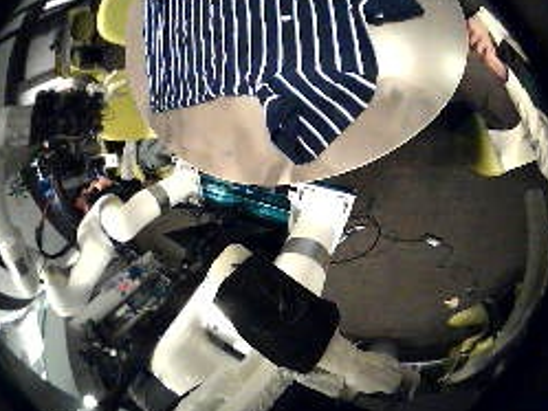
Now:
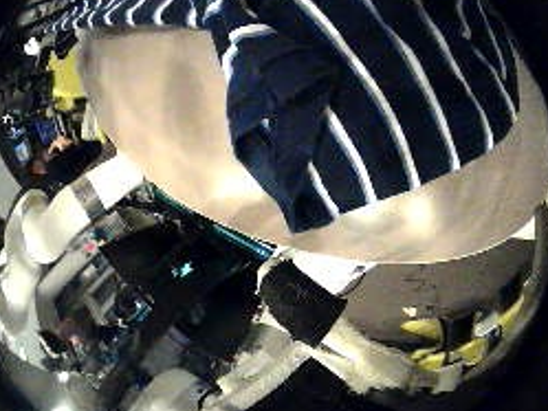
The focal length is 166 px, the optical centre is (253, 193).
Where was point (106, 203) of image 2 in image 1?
[173, 201]
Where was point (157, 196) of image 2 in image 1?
[206, 197]
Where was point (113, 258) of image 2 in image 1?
[176, 239]
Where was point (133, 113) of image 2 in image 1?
[203, 134]
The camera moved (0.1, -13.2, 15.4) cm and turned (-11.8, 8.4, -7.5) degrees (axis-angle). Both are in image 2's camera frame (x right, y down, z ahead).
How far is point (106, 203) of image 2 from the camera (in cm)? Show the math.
In image 1: (173, 201)
Lens distortion: too large to triangulate
Estimated depth ≈ 28.5 cm
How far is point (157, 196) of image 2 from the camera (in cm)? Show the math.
In image 1: (206, 197)
Lens distortion: too large to triangulate
Estimated depth ≈ 39.6 cm
